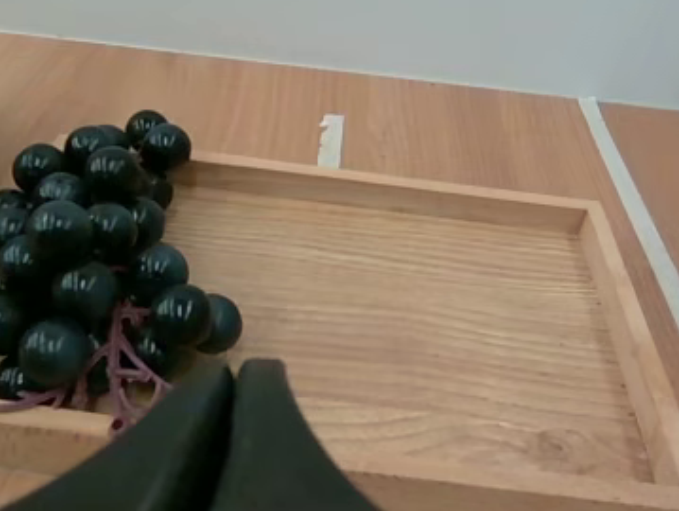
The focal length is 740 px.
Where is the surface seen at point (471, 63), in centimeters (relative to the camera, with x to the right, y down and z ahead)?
(8.6, -12.5, 47.0)

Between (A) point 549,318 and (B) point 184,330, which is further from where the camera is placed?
(A) point 549,318

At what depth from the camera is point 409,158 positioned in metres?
0.40

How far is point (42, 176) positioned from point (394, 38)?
0.858ft

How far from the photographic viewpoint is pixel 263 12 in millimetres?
454

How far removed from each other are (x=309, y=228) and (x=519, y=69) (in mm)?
216

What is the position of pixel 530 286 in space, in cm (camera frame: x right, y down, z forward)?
(8.3, 1.3, 32.2)

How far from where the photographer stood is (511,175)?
1.323ft

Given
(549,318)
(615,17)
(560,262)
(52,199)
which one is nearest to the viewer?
(52,199)

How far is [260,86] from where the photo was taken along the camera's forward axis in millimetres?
450

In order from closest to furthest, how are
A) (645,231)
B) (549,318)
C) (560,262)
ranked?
(549,318) → (560,262) → (645,231)

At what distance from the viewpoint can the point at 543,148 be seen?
42.8cm

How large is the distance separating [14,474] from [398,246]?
17.7 cm

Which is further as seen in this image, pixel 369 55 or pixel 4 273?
pixel 369 55

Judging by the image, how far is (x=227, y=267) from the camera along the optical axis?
1.018ft

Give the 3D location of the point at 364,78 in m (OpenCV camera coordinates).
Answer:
(0.016, -0.116, 0.471)

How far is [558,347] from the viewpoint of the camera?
296 millimetres

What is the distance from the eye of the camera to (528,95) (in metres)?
0.48

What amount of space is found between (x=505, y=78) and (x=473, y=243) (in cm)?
18.0

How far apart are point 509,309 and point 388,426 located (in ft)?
0.27

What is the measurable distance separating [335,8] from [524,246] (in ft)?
0.68

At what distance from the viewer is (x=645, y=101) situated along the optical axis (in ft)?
1.58

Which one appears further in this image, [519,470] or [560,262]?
[560,262]
